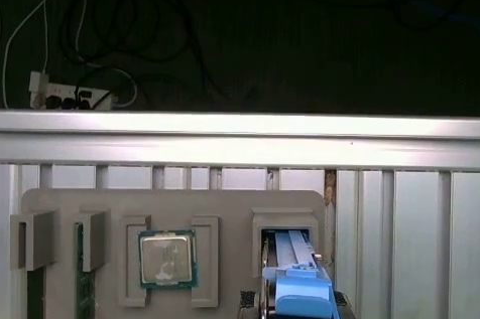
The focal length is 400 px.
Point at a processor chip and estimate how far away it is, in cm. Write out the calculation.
Location: (167, 253)
Edge pixels: (166, 232), (168, 287)
Size in the image = √((168 - 166)² + (287 - 232)²) = 55 px
Physical size ≈ 3.6 cm
Distance = focal length × physical size / size in the image = 400 × 3.6 / 55 = 26.2 cm
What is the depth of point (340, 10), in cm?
109.0
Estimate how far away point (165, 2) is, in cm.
109.6
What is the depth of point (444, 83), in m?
1.092
